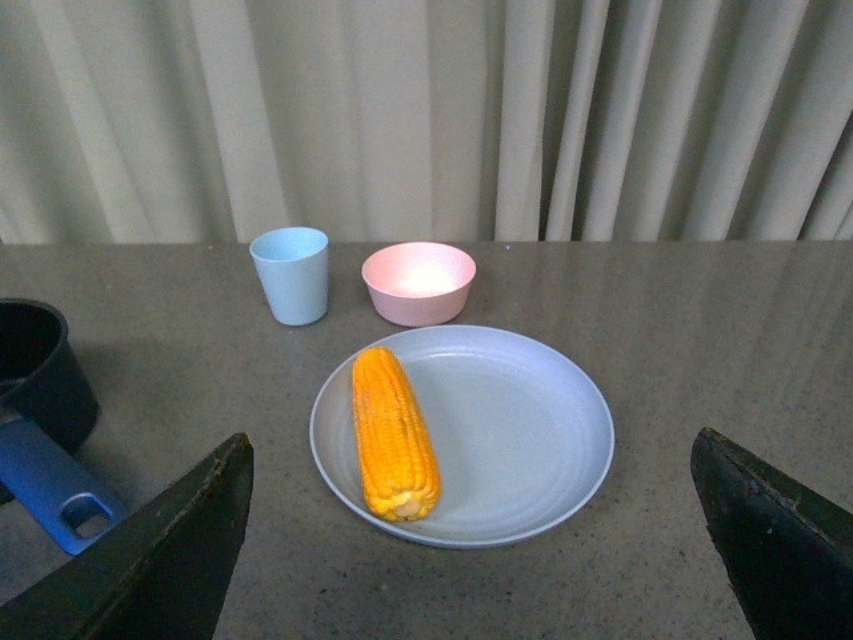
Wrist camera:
Query: Which sideways error, left or right from the camera's view, does the pot handle have when the gripper is the reference?
[a] left [b] right
Result: [a] left
Query: Suppose the robot wants the pot handle dead centre in its view. Should it rotate the camera left or right?
[a] left [b] right
Result: [a] left
